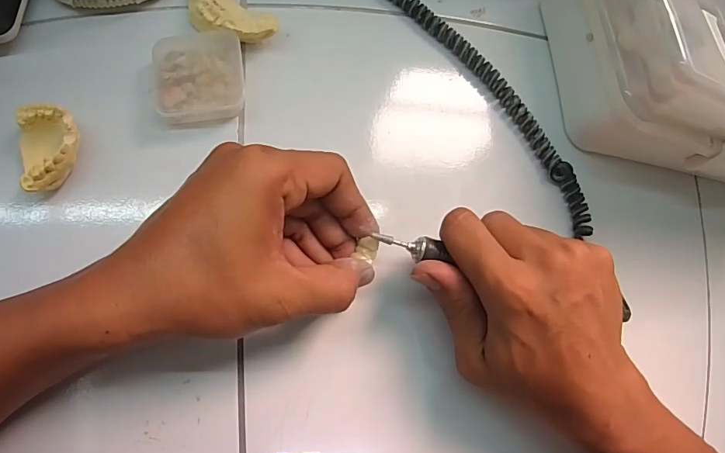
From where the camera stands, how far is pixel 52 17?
0.270 meters

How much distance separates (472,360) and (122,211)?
0.710 feet

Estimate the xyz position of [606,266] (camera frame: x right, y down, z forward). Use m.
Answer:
(0.141, 0.021, 0.247)

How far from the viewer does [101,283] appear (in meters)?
0.183

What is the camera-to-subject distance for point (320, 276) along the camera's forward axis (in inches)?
8.74

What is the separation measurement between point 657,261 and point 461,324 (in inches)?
9.62

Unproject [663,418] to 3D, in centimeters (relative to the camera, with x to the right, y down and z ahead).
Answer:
(19.6, 11.6, 24.1)

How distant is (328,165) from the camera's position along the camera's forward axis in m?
0.232

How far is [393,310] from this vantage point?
28.1 centimetres

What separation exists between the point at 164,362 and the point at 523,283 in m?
0.197

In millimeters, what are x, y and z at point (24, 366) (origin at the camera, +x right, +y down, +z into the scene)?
(-149, 62, 167)

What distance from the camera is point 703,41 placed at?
22.9cm

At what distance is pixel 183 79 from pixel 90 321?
0.532 ft

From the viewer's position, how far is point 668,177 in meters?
0.369

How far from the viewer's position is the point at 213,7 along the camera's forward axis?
0.275 metres

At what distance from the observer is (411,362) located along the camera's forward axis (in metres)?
0.274
